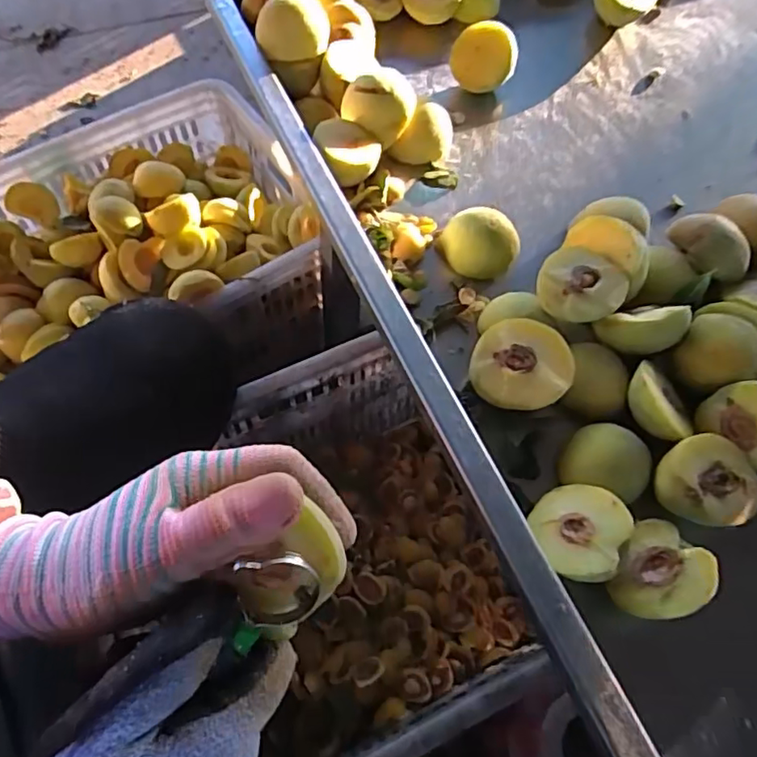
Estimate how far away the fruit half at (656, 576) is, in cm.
35.6
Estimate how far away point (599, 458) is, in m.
0.381
